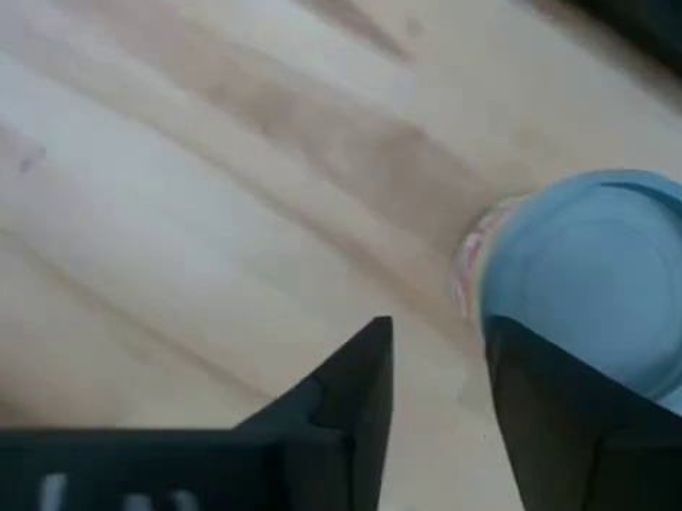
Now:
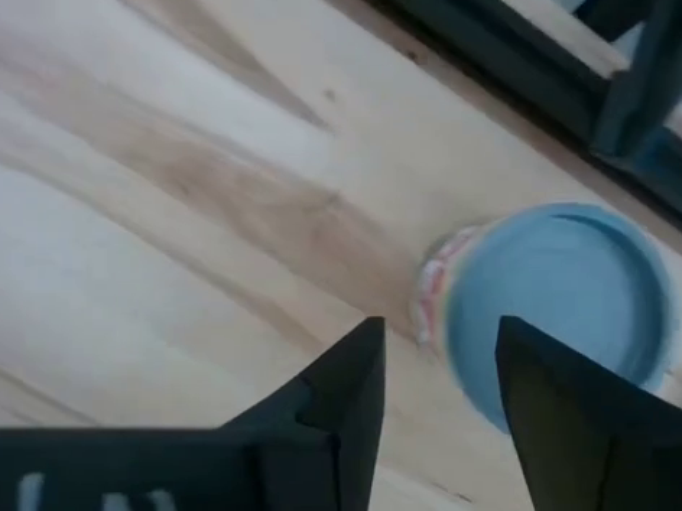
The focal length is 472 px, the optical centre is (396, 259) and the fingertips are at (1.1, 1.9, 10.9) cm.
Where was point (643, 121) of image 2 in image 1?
out of view
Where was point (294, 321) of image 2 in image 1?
[371, 257]
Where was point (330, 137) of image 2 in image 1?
[409, 69]
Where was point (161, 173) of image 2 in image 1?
[244, 112]
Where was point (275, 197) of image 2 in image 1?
[354, 134]
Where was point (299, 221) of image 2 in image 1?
[379, 158]
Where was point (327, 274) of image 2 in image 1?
[405, 211]
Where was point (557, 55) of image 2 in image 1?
out of view
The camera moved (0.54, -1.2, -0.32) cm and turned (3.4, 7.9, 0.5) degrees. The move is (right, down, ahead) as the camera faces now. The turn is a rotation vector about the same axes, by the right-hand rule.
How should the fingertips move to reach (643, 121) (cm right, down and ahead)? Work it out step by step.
In image 1: out of view, so can't triangulate
Depth by eye ≈ 15.8 cm
Right of the camera = (x − centre x) × depth ÷ focal length = (643 − 396) × 15.8 ÷ 472 = 8.3 cm
Down from the camera = (y − centre y) × depth ÷ focal length = (121 − 259) × 15.8 ÷ 472 = -4.6 cm
Offset = (right, down, depth) − fingertips = (8.3, -4.6, 15.8) − (1.1, 1.9, 10.9) = (7.2, -6.5, 4.9) cm
Between the fingers? no
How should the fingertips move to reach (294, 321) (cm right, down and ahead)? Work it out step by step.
In image 1: (371, 257)
Lens distortion: small
Corrected for the turn = (371, 257) rotated by (-3.4, -7.9, -0.5) degrees = (305, 286)
Parallax in y = 286 − 321 = -35 px
Pixels from centre = 286 − 259 = 27 px
Depth = (focal length × move down − pixels from centre × move ahead) ÷ parallax = (472 × (-1.2) − 27 × (-0.32)) ÷ (-35) = (-566.4 − (-8.64)) ÷ (-35) = -557.76 ÷ (-35) = 15.9 cm
Right of the camera = (x − centre x) × depth ÷ focal length = (294 − 396) × 15.9 ÷ 472 = -3.4 cm
Down from the camera = (y − centre y) × depth ÷ focal length = (321 − 259) × 15.9 ÷ 472 = 2.1 cm
Offset = (right, down, depth) − fingertips = (-3.4, 2.1, 15.9) − (1.1, 1.9, 10.9) = (-4.5, 0.2, 5.0) cm
Between the fingers? no
